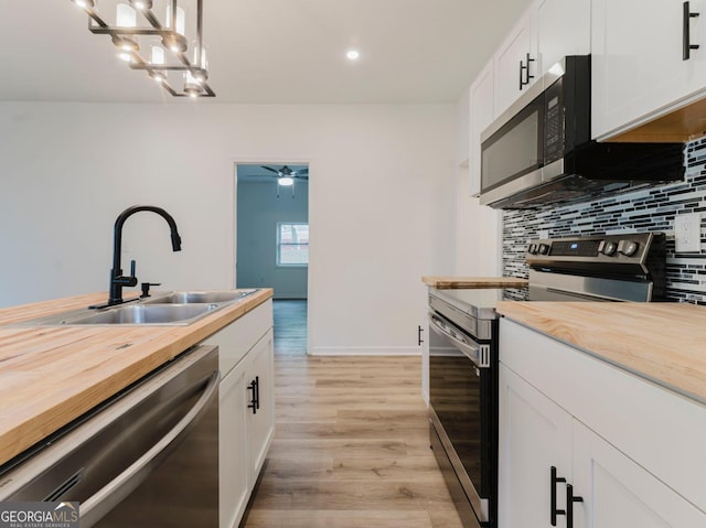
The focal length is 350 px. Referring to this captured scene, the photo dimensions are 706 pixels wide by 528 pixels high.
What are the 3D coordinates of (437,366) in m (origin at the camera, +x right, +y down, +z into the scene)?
(0.42, 0.51, 1.74)

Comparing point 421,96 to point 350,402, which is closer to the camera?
point 350,402

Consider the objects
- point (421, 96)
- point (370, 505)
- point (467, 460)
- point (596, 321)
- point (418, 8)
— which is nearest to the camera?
point (596, 321)

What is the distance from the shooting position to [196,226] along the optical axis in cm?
376

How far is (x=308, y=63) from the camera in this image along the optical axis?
2990mm

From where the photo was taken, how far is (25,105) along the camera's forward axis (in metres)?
3.73

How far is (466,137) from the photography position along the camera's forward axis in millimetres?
3449

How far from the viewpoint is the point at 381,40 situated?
105 inches

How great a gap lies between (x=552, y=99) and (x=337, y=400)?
7.27 feet

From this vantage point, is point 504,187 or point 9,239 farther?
point 9,239

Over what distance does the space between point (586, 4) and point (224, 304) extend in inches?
64.3

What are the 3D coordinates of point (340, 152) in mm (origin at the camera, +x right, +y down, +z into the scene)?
(-135, -1189, 3760)

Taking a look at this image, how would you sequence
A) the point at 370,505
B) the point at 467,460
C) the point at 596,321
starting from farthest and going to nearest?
the point at 370,505 → the point at 467,460 → the point at 596,321

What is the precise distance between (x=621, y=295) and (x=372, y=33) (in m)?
2.39

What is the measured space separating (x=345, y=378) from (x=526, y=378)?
225 centimetres

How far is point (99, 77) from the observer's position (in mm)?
3236

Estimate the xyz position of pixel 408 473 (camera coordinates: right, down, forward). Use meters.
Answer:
(0.27, 1.03, 1.73)

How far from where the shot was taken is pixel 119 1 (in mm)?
2236

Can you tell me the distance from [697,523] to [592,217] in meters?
1.35

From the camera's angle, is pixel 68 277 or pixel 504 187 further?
pixel 68 277

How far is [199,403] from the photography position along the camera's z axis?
838 mm

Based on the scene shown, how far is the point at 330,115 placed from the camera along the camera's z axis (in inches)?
148

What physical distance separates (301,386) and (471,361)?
194 centimetres
